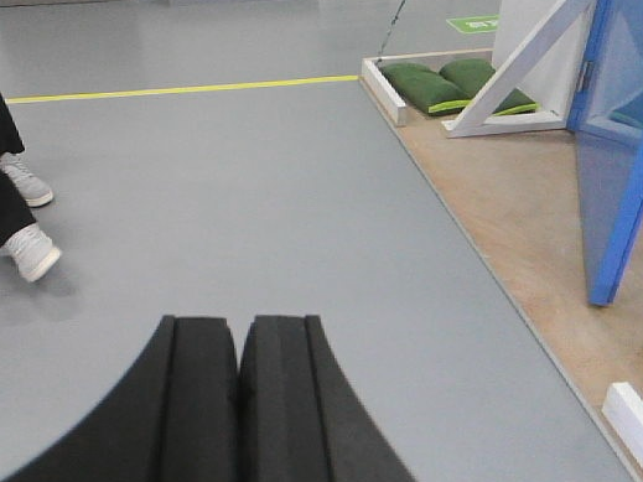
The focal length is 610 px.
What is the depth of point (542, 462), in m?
1.09
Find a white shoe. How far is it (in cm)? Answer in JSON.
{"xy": [32, 250], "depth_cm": 150.3}
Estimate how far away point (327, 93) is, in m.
2.57
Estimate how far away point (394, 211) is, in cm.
179.5
